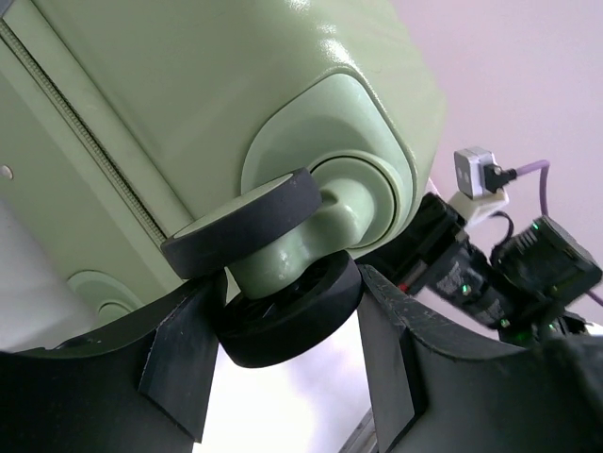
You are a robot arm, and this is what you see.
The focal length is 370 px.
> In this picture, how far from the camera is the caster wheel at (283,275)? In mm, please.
Close to 122 mm.
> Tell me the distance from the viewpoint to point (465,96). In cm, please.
Around 69 cm.
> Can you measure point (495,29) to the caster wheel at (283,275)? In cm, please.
~76 cm
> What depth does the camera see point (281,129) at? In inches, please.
About 7 in.
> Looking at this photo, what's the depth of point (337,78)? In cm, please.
About 16 cm.
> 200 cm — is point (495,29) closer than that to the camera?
yes
